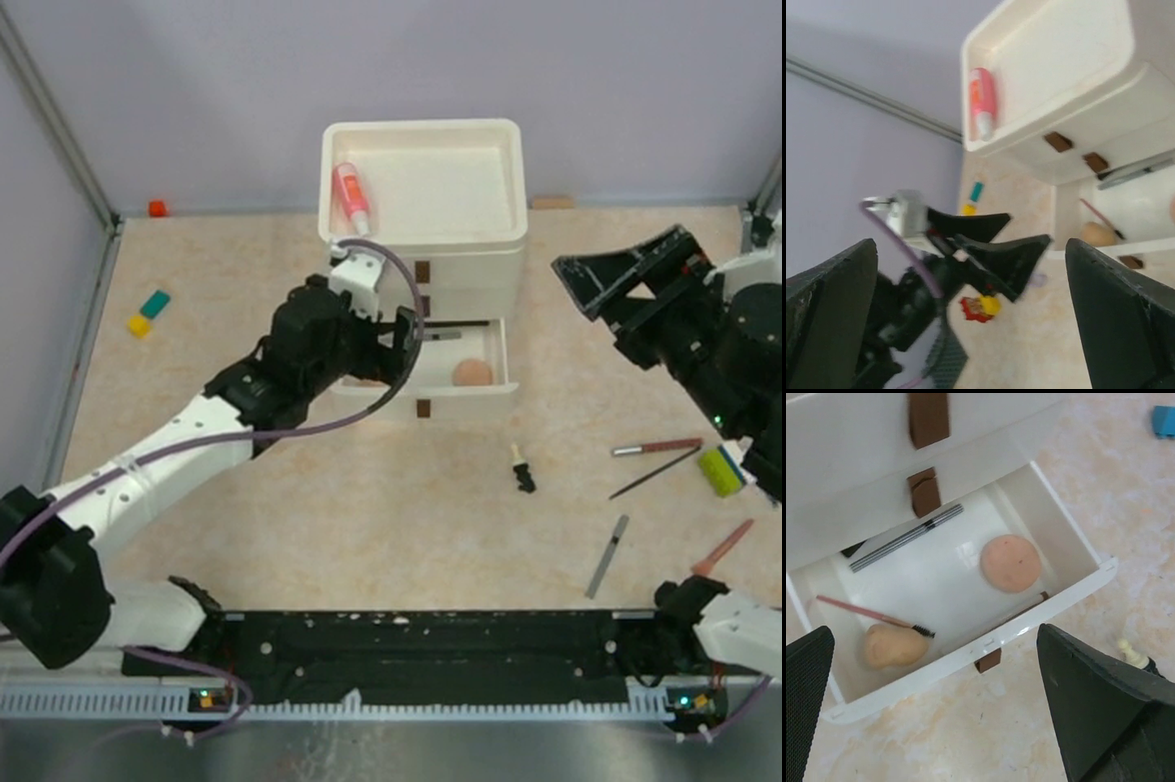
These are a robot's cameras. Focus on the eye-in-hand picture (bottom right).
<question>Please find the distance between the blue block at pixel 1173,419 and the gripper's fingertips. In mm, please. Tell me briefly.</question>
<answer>440 millimeters.</answer>
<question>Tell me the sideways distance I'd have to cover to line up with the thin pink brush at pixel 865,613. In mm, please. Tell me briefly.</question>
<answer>Best guess: 66 millimeters left.</answer>
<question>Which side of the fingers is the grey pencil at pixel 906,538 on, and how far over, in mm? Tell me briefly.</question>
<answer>Close to 29 millimeters left.</answer>
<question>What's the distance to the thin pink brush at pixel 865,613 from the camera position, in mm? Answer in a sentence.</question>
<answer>It's about 334 millimeters away.</answer>
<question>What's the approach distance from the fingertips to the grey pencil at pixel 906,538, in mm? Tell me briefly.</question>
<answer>183 millimeters more.</answer>
